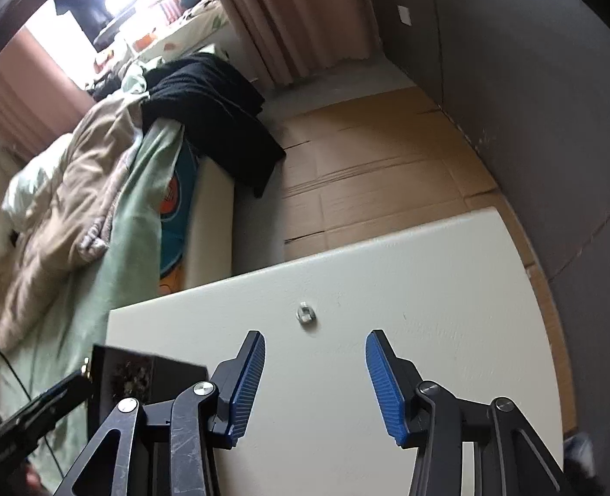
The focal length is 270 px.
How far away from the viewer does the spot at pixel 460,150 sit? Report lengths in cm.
About 74.6 centimetres.
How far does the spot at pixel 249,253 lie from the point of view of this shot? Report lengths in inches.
About 32.6 inches.
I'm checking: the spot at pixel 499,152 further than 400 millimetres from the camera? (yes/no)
Yes.
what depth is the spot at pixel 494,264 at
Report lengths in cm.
About 15.4 centimetres.
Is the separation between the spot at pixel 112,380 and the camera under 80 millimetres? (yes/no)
No.
